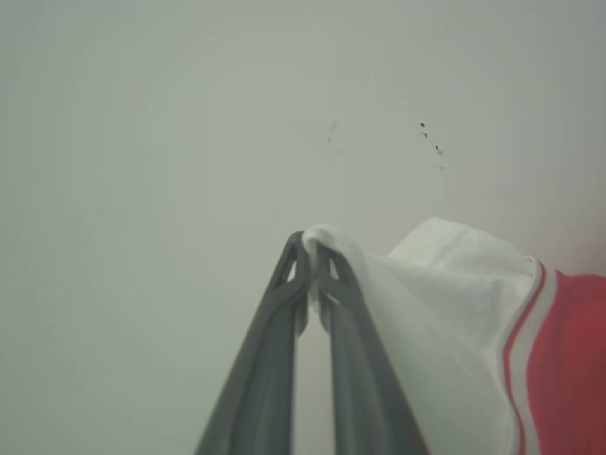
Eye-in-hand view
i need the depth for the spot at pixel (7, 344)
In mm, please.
About 277mm.

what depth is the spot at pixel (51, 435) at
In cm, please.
Around 29.4cm.

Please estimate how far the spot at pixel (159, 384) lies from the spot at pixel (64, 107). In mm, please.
roughly 247mm

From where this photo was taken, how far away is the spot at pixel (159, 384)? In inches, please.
10.9in, roughly.

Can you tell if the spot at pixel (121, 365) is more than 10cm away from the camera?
Yes

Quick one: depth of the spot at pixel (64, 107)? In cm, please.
The depth is 26.4cm.

